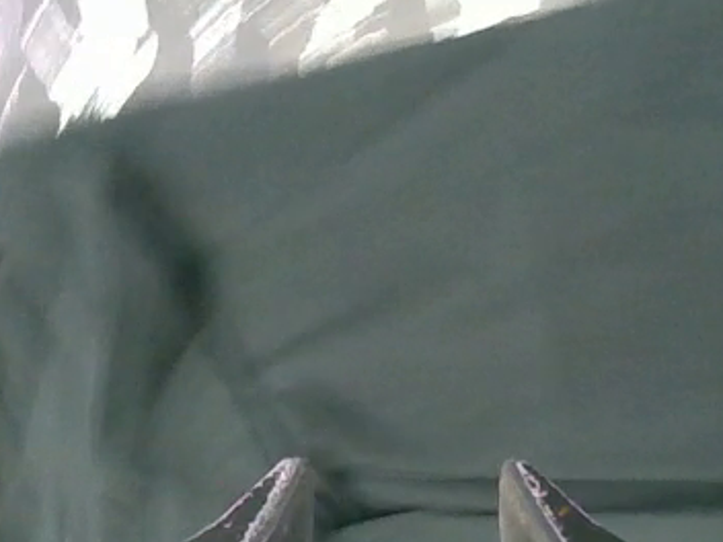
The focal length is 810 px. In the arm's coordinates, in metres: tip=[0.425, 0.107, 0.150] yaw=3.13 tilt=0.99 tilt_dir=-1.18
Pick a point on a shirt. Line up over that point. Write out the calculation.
Shirt: pixel (609, 222)
Spot straight below the gripper: (618, 432)
Gap right in the image ≈ -0.001 m
Gap up in the image ≈ 0.069 m
Image right, in the arm's axes = (cos(yaw), sin(yaw)) = (cos(3.13), sin(3.13)) = (-1.000, 0.012)
Image up, in the arm's axes = (-sin(yaw), cos(yaw)) = (-0.012, -1.000)
Move = gap right × image right + gap up × image up = -0.001 × (-1.000, 0.012) + 0.069 × (-0.012, -1.000) = (0.000, -0.069) m
New position = tip + move = (0.425, 0.107) + (0.000, -0.069) = (0.425, 0.038) m
Distance to move = √(0.000² + (-0.069)²) = 0.069 m
Already lined up (within 0.02 m)? 0.069 ≥ 0.02, so no
